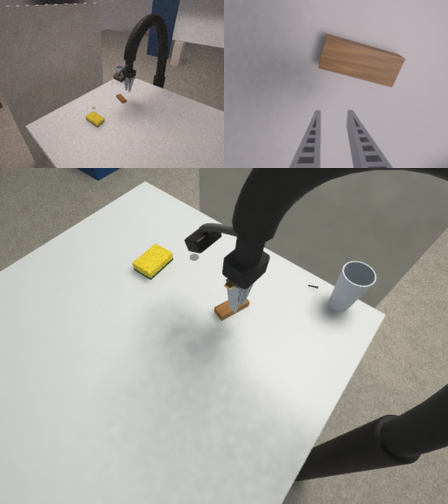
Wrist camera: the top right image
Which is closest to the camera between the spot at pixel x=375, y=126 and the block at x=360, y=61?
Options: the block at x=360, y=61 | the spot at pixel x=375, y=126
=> the block at x=360, y=61
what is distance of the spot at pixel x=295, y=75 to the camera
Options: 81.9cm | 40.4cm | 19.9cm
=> 19.9cm
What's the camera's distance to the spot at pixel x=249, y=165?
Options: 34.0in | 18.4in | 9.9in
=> 9.9in
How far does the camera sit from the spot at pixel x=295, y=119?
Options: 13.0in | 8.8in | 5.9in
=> 8.8in
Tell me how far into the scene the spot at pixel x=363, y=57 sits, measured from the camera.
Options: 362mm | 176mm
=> 176mm
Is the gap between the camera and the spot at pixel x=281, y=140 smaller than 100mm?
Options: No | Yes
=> No
